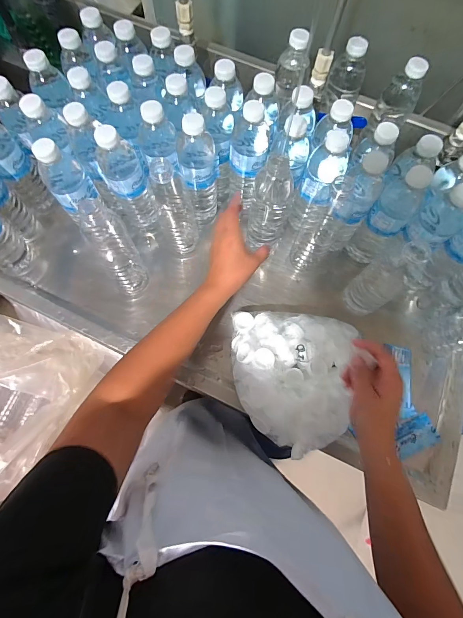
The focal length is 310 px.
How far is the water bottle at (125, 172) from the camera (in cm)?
51.6
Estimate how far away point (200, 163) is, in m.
0.503
